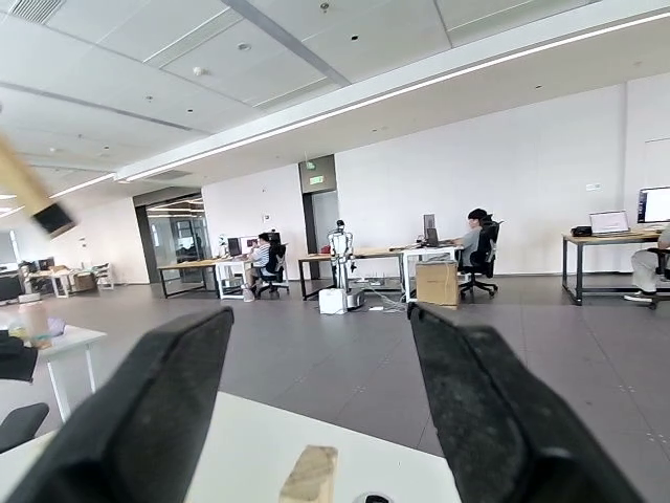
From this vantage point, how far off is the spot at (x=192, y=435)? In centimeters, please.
7.4 cm
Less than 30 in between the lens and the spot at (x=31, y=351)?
no
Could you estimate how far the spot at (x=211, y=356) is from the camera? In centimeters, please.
8.5 cm
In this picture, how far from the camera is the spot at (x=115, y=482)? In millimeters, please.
52 mm
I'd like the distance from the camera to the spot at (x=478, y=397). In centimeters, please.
6.4 cm
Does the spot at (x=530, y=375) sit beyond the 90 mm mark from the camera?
no
